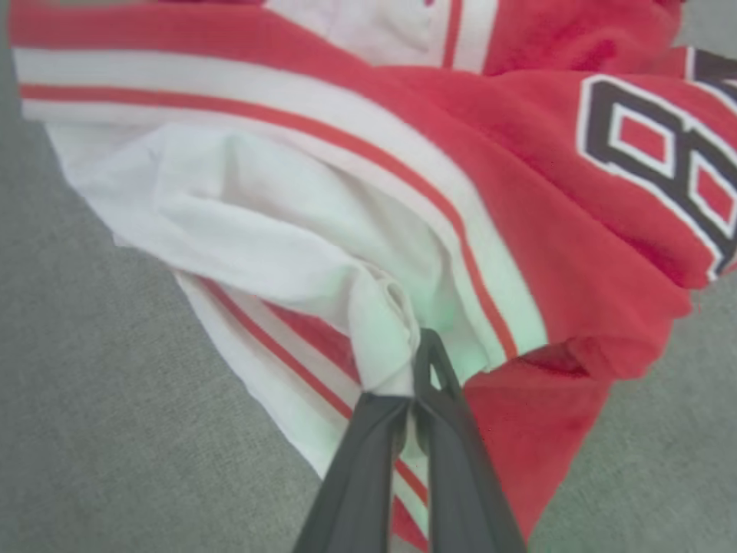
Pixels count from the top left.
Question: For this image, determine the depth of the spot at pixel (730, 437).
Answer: 13.3 cm

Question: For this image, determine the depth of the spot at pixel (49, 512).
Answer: 15.1 cm

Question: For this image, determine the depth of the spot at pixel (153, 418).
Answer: 14.9 cm

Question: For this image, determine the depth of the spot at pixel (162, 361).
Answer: 15.0 cm

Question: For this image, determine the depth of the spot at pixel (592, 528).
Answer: 12.9 cm

